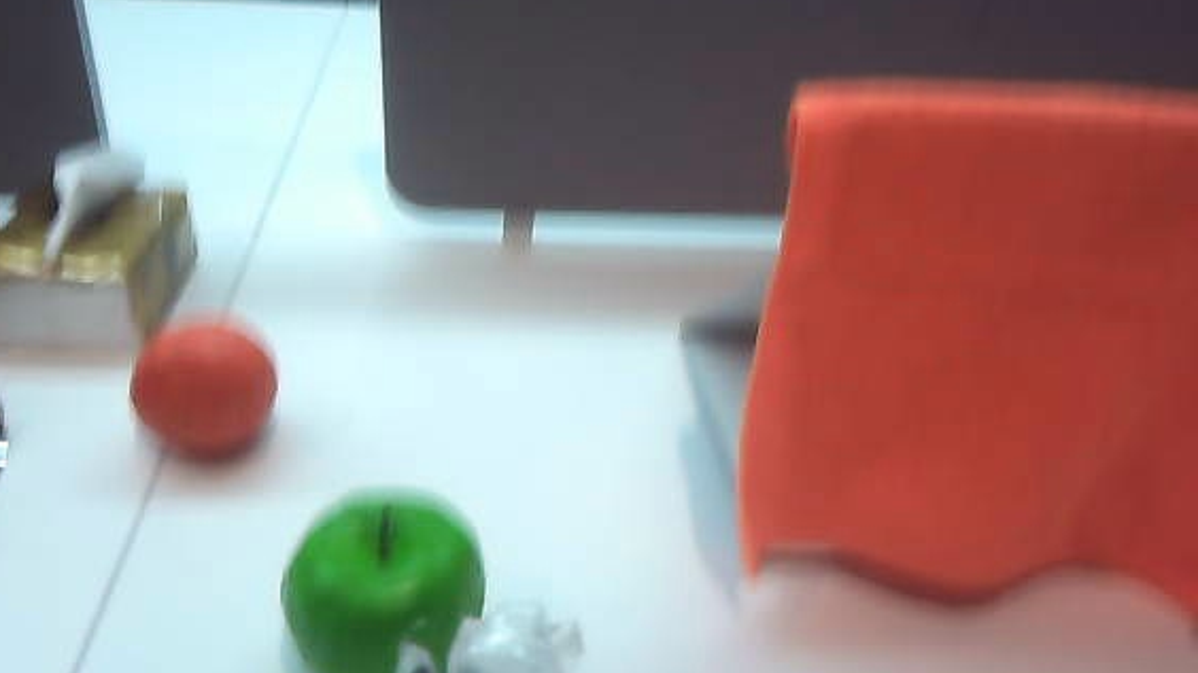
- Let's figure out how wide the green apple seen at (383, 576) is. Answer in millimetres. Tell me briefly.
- The breadth of the green apple seen at (383, 576) is about 76mm.
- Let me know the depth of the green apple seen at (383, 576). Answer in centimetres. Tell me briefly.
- In this image, the depth of the green apple seen at (383, 576) is roughly 36.2cm.
